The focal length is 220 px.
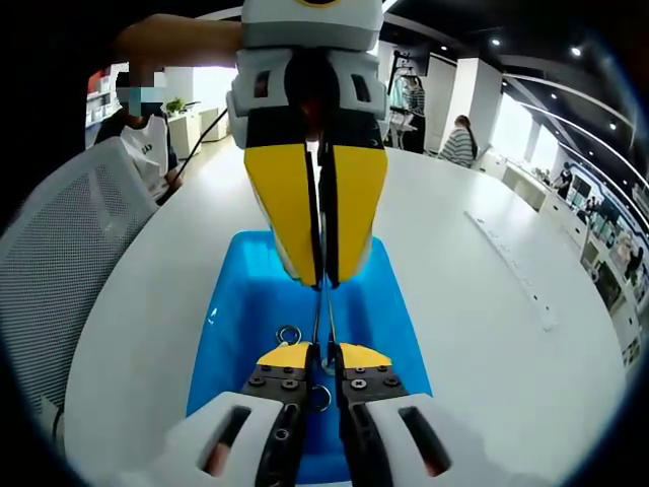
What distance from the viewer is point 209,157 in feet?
8.654

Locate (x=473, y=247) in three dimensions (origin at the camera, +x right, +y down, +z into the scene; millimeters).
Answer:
(232, -1, 284)

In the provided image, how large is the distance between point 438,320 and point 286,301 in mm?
145

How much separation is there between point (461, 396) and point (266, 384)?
0.161m

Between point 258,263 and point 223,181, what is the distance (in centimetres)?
26.2

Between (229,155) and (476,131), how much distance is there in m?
4.384

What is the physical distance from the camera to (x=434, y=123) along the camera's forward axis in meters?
3.349

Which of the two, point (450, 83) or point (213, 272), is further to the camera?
point (450, 83)

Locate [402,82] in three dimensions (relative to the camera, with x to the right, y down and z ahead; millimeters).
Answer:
(647, -1425, 1358)

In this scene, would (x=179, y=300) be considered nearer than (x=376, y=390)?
No

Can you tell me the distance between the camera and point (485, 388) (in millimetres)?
120

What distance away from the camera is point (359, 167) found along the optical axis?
6.9 centimetres

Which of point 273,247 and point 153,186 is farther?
point 153,186

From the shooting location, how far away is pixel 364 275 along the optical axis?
19.0 centimetres

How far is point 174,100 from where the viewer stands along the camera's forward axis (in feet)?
7.202

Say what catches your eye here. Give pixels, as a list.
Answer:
- tweezers [331, 317]

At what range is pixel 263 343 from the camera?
147 mm

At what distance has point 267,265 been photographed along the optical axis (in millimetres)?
181
